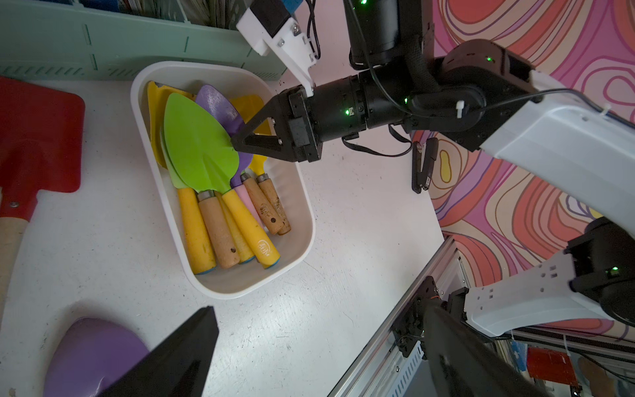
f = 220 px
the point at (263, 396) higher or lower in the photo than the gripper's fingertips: lower
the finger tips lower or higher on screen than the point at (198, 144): lower
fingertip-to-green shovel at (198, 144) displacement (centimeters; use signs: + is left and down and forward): [13, -2, 18]
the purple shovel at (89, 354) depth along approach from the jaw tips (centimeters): 5
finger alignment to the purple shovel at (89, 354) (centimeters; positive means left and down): [21, 12]
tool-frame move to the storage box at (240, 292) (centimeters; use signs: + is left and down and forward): [8, 10, 10]
